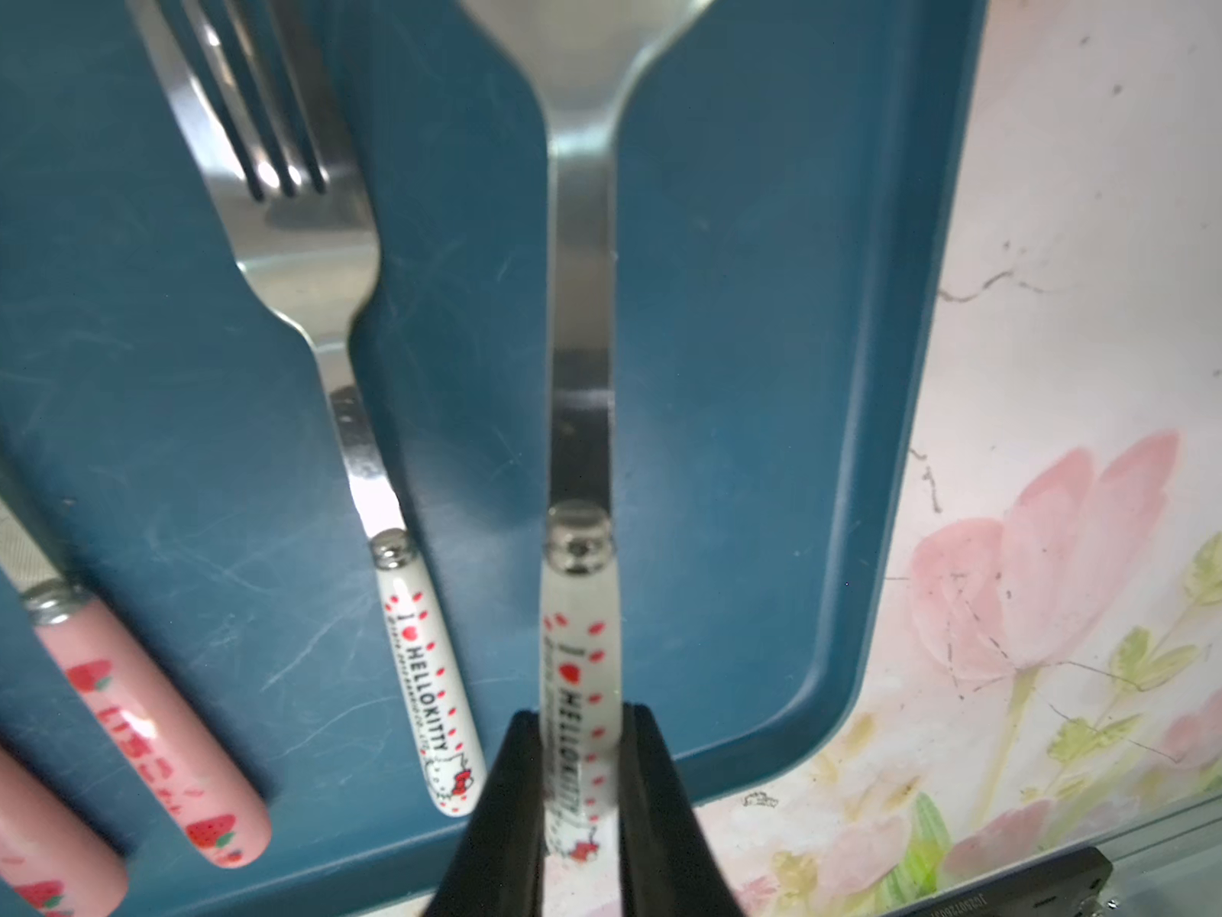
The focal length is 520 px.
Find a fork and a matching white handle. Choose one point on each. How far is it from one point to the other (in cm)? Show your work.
Fork: pixel (286, 186), depth: about 8.2 cm
Matching white handle: pixel (454, 766), depth: about 13.7 cm
Offset across the image: about 11.9 cm
Depth offset = 13.7 - 8.2 = 5.5 cm
Distance = sqrt(offset across the image^2 + depth offset^2) = sqrt(11.9^2 + 5.5^2) = 13.1 cm
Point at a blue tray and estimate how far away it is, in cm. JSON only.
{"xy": [133, 380], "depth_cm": 8.9}
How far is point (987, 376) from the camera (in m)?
0.134
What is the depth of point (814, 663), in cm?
16.5
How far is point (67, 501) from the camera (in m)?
0.096
